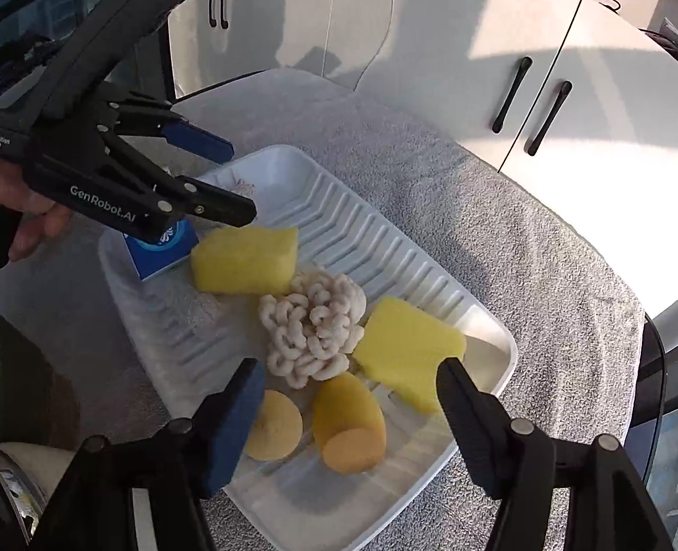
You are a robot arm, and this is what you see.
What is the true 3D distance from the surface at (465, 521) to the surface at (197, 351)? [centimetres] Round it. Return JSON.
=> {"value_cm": 21}
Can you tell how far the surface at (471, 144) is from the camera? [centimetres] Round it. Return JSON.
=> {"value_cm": 44}
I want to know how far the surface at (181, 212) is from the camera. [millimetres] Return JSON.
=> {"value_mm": 139}
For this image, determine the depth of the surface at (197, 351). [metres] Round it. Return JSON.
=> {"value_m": 0.20}
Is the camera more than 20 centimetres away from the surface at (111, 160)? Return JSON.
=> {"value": false}
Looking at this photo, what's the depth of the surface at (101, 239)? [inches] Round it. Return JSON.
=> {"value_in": 8}
